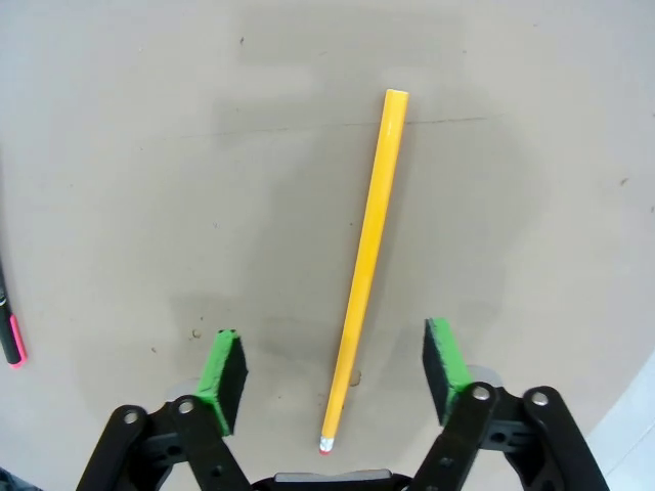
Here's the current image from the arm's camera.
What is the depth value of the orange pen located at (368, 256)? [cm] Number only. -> 13.7
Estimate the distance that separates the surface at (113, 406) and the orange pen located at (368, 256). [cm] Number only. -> 17.1
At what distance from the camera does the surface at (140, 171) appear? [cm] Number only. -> 12.3
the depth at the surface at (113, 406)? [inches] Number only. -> 7.0
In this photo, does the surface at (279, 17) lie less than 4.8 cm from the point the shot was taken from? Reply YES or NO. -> NO.
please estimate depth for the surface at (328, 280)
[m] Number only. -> 0.147
